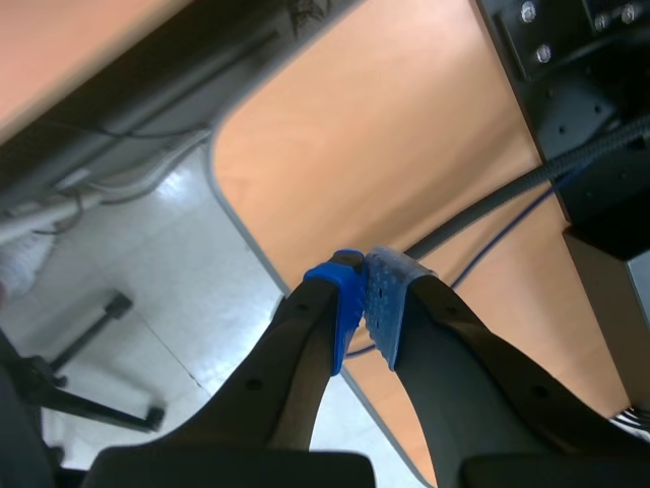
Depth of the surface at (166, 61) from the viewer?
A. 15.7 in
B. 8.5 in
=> A
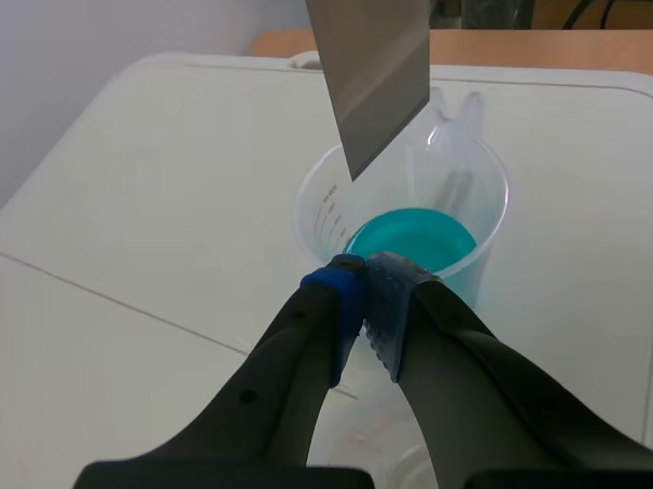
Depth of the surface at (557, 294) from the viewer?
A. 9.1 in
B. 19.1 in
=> A
